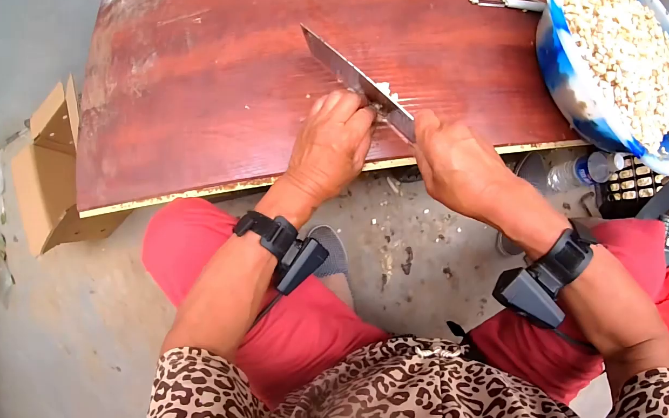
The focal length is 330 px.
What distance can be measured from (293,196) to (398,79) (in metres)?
0.205

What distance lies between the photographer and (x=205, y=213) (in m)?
0.336

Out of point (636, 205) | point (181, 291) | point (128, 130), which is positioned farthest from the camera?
point (636, 205)

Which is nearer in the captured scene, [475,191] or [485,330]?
[475,191]

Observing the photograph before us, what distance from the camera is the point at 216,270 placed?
296 mm

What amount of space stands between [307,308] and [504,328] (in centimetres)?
26.9

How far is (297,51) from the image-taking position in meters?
0.401

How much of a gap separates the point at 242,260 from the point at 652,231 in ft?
1.426

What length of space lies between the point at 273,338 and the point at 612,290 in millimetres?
350

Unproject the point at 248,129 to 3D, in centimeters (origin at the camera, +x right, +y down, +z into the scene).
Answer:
(-10.8, -9.7, 39.7)

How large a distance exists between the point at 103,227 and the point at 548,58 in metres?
0.931

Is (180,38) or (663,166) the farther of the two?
(180,38)

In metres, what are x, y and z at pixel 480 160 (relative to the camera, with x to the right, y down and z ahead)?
(0.122, -0.040, 0.257)

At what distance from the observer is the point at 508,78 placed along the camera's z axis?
404 millimetres

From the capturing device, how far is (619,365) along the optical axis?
192 mm

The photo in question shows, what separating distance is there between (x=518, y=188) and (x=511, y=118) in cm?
20.8

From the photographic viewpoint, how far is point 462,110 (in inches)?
15.64

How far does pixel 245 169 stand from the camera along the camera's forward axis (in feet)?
1.305

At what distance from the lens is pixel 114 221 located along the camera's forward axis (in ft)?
2.211

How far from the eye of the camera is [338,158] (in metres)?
0.335

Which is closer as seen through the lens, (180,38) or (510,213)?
(510,213)

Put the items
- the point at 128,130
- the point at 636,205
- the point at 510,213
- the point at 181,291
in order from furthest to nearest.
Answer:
the point at 636,205
the point at 128,130
the point at 181,291
the point at 510,213

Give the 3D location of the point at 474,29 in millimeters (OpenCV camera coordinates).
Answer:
(199, -264, 402)
